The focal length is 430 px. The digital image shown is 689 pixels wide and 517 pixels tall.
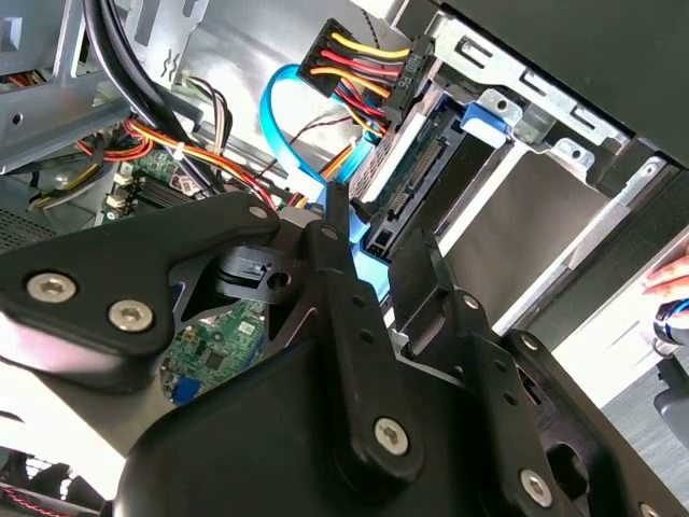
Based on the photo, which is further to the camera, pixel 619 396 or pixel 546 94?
pixel 619 396

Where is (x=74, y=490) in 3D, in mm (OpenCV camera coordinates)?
(-196, 171, 307)

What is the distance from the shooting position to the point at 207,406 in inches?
2.50

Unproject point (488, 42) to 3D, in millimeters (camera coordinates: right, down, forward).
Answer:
(45, -67, 133)

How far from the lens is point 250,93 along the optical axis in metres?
0.304

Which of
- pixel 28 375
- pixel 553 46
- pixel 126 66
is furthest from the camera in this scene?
pixel 126 66

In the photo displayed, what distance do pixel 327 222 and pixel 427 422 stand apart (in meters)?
0.062

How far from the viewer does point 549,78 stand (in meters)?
0.136

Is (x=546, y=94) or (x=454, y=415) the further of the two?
(x=546, y=94)

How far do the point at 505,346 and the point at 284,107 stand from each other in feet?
0.814

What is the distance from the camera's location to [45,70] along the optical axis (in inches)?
10.39

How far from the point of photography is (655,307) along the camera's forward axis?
366 mm

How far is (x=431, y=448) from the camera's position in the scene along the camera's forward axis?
0.241ft

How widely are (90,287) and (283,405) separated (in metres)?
0.036

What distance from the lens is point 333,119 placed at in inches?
12.19

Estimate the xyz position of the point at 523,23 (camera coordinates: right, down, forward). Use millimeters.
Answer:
(54, -70, 126)

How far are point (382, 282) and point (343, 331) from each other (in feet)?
0.372

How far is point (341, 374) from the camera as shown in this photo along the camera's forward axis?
71 millimetres

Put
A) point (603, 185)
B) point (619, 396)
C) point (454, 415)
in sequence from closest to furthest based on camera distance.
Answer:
point (454, 415) < point (603, 185) < point (619, 396)

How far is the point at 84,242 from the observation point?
0.074m

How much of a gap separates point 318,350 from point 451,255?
253 millimetres

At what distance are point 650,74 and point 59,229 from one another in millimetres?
362

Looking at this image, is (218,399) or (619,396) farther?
(619,396)
